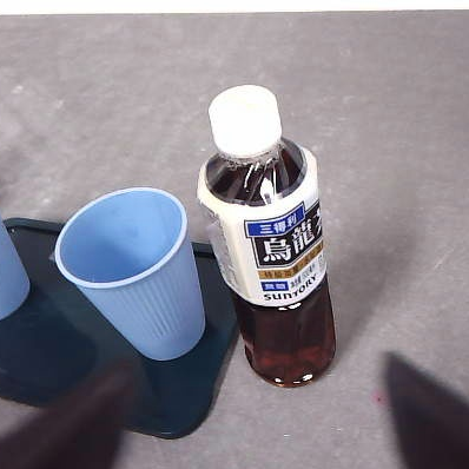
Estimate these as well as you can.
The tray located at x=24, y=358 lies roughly 33.2 cm from the fingertips.
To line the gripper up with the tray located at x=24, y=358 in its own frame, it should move 17.4 cm left and 15.3 cm down.
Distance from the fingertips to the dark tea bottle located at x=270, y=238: 14.0 cm.
